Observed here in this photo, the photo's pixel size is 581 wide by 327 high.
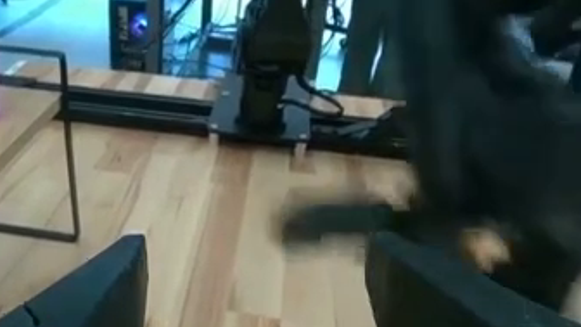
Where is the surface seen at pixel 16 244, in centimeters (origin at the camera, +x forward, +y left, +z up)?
(48.0, 25.1, -7.5)

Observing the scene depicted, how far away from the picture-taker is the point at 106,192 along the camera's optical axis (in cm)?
57.3

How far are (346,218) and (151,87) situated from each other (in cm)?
64.2

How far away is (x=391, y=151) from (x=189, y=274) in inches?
13.51

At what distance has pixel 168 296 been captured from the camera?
0.455 m

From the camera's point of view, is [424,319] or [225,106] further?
[225,106]

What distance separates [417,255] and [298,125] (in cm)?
62.2

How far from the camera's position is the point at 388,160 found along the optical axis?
0.724 meters

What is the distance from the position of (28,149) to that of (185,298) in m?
0.307

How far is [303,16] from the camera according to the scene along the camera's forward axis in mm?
624

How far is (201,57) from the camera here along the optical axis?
2.885 meters

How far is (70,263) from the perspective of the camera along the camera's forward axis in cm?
47.0

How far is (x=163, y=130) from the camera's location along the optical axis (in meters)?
0.712

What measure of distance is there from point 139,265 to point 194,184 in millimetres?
527

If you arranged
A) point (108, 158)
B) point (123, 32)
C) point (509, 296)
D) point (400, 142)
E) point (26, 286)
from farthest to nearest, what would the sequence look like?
point (123, 32)
point (400, 142)
point (108, 158)
point (26, 286)
point (509, 296)

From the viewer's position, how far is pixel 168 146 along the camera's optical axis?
0.679m

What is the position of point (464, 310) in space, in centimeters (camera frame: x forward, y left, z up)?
(7.7, -2.2, -1.9)

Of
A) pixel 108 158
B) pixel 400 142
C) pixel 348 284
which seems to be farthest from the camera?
pixel 400 142

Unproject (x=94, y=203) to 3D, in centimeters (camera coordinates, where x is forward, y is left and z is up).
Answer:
(55.4, 20.3, -4.1)

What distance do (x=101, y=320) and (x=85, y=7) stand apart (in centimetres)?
406.4

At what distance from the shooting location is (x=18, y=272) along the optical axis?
0.450 meters

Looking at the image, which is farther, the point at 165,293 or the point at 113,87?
the point at 113,87

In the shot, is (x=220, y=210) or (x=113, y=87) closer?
(x=220, y=210)
